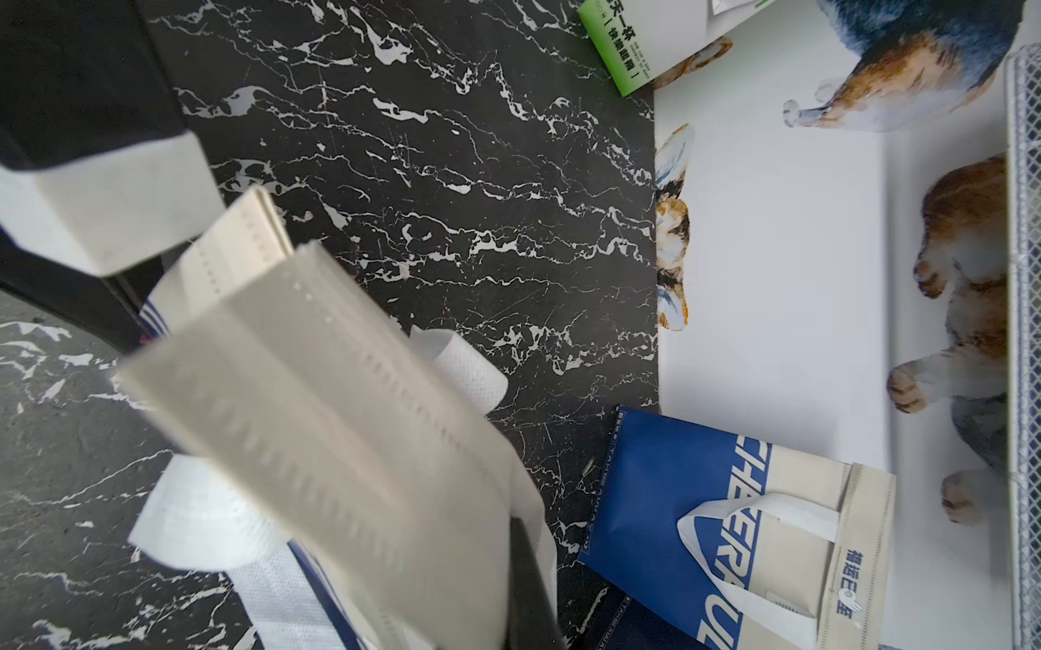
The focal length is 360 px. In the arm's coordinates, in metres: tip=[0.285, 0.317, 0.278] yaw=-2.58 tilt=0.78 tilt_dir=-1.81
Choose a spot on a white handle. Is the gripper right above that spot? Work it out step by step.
White handle: pixel (800, 513)
Where the gripper would land: (331, 406)
Gap right in the picture ≈ 0.363 m
Gap up in the picture ≈ -0.092 m
Picture right, in the arm's axes = (cos(yaw), sin(yaw)) = (cos(-2.58), sin(-2.58)) = (-0.846, -0.533)
Picture up, in the arm's axes = (-sin(yaw), cos(yaw)) = (0.533, -0.846)
Move = gap right × picture right + gap up × picture up = 0.363 × (-0.846, -0.533) + (-0.092) × (0.533, -0.846) = (-0.356, -0.116) m
New position = tip + move = (0.285, 0.317) + (-0.356, -0.116) = (-0.071, 0.201) m
Length of the move = √((-0.356)² + (-0.116)²) = 0.374 m
Lined up (within 0.02 m)? 0.374 ≥ 0.02, so no
